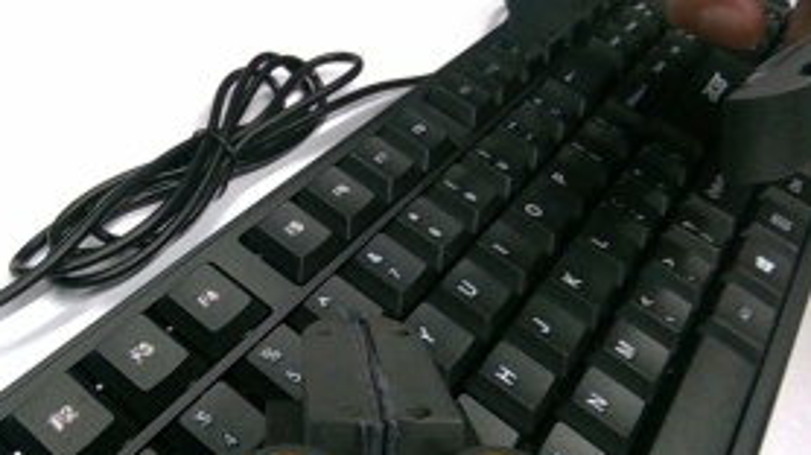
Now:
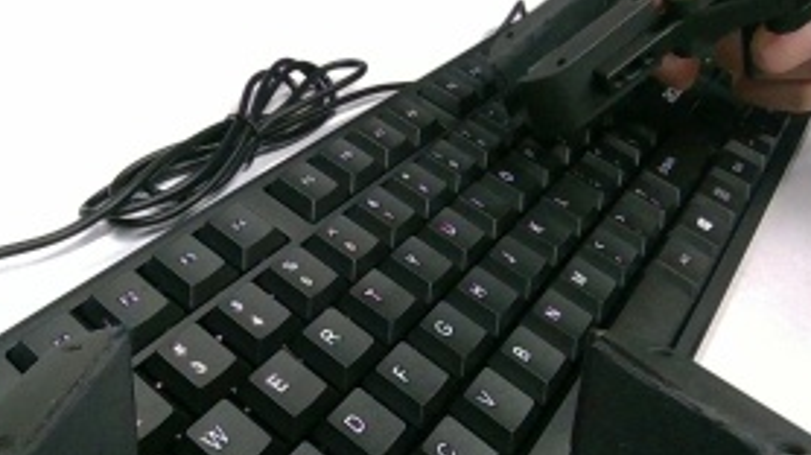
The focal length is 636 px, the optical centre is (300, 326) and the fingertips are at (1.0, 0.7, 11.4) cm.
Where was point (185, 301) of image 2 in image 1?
[137, 414]
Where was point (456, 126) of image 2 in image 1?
[472, 145]
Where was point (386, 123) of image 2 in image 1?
[388, 144]
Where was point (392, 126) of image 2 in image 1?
[395, 148]
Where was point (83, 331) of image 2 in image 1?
out of view
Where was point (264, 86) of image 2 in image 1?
[240, 88]
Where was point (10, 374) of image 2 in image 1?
out of view
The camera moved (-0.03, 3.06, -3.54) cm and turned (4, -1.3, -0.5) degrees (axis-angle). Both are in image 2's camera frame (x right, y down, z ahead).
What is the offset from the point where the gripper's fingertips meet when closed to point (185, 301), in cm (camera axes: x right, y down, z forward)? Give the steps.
Same point in image 1: (137, 414)
Lens distortion: small
Without the rotation = (137, 414) rotated by (-4, 1.3, 0.5) degrees = (149, 458)
Shift in y = 458 - 301 = 157 px
Pixels from centre = 458 - 326 = 132 px
Depth = (focal length × move down - pixels from centre × move ahead) / shift = (636 × 3.06 - 132 × (-3.54)) / 157 = (1946.16 - (-467.28)) / 157 = 2413.44 / 157 = 15.4 cm
Right of the camera = (x - centre x) × depth / focal length = (185 - 300) × 15.4 / 636 = -2.8 cm
Down from the camera = (y - centre y) × depth / focal length = (301 - 326) × 15.4 / 636 = -0.6 cm
From the fingertips = (right, down, depth) - fingertips = (-2.8, -0.6, 15.4) - (1.0, 0.7, 11.4) = (-3.8, -1.3, 4.0) cm
Would closing now pinch that exact spot? no
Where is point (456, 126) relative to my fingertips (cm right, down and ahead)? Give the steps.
Same point in image 1: (472, 145)
Lens distortion: small
Without the rotation = (472, 145) rotated by (-4, 1.3, 0.5) degrees = (486, 193)
Shift in y = 193 - 126 = 67 px
Pixels from centre = 193 - 326 = -133 px
Depth = (focal length × move down - pixels from centre × move ahead) / shift = (636 × 3.06 - (-133) × (-3.54)) / 67 = (1946.16 - 470.82) / 67 = 1475.34 / 67 = 22.0 cm
Right of the camera = (x - centre x) × depth / focal length = (456 - 300) × 22.0 / 636 = 5.4 cm
Down from the camera = (y - centre y) × depth / focal length = (126 - 326) × 22.0 / 636 = -6.9 cm
From the fingertips = (right, down, depth) - fingertips = (5.4, -6.9, 22.0) - (1.0, 0.7, 11.4) = (4.4, -7.6, 10.6) cm
Would closing now pinch that exact spot? no
